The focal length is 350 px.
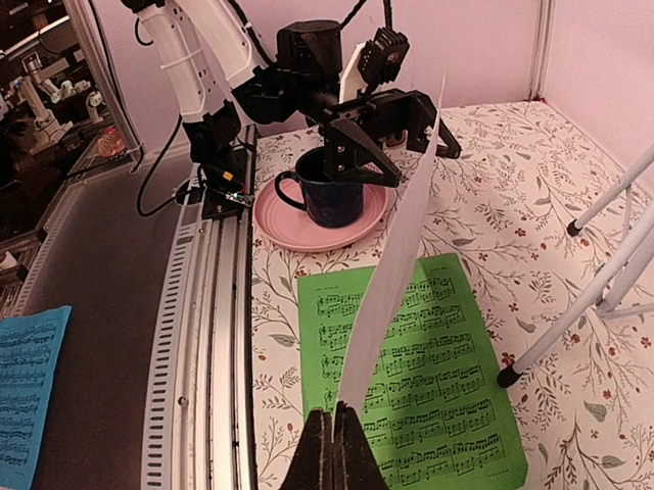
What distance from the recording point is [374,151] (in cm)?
29.3

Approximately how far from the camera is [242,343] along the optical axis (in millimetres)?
388

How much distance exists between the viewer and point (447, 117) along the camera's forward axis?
682 millimetres

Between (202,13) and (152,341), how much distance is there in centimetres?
41.6

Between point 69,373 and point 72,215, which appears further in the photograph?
point 72,215

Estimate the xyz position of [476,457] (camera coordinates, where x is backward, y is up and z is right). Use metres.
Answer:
(-0.264, -0.202, 0.139)

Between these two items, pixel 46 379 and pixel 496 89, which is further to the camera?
pixel 496 89

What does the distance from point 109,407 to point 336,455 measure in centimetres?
40.8

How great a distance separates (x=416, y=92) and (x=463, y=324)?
0.848 feet

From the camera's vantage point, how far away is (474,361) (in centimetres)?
33.2

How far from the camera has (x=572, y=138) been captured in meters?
0.590

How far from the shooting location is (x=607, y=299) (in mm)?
296

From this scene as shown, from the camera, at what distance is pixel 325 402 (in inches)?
12.85

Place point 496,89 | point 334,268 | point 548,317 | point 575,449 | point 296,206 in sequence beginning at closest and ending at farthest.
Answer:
point 575,449, point 548,317, point 334,268, point 296,206, point 496,89

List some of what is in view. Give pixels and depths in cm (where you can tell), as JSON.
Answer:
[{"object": "white sheet", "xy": [393, 265]}, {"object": "blue music sheet", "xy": [26, 379]}, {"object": "metal rail", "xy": [209, 338], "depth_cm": 40.0}]

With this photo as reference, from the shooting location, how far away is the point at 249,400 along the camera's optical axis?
1.127 ft

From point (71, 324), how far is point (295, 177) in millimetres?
418

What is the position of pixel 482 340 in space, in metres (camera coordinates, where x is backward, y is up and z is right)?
(-0.347, -0.107, 0.169)
